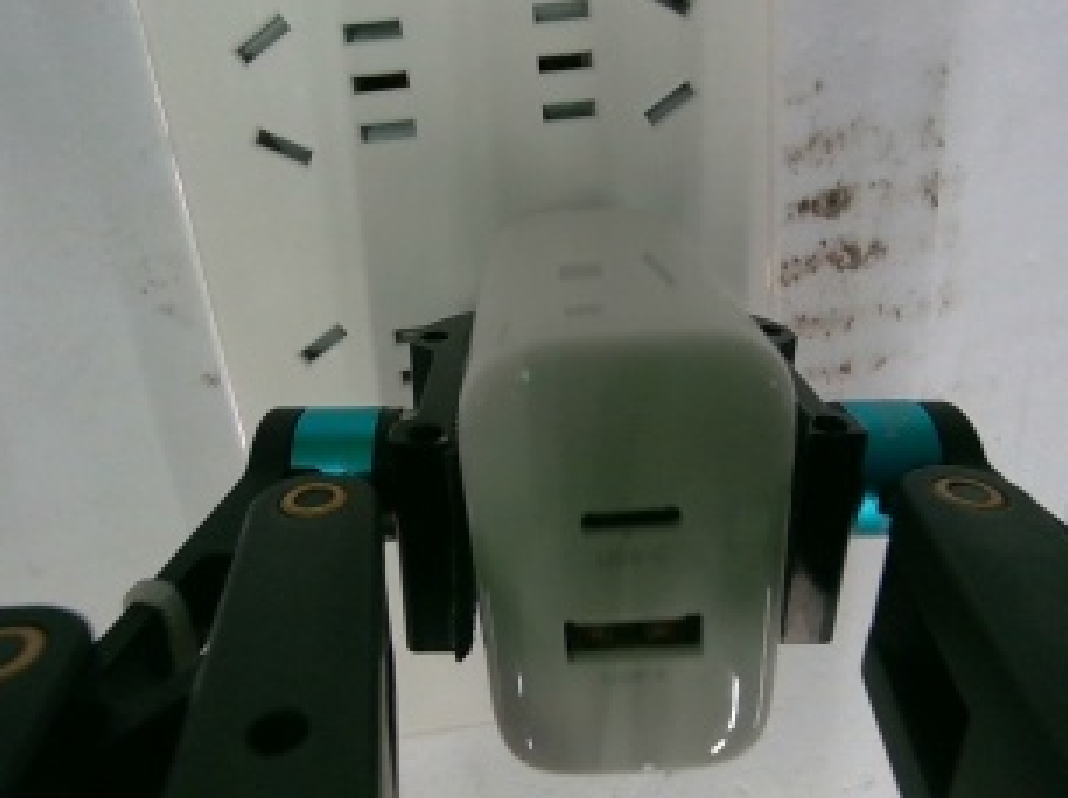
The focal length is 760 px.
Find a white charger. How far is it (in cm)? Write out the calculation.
Position in the image: (628, 397)
Endpoints: (467, 490), (789, 490)
Size in pixels = 789 - 467 = 322 px
Real size ≈ 3.1 cm
Depth = focal length * real size / size in pixels = 760 * 3.1 / 322 = 7.3 cm
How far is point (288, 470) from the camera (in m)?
0.084
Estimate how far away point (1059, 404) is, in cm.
16.2
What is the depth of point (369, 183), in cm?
10.6
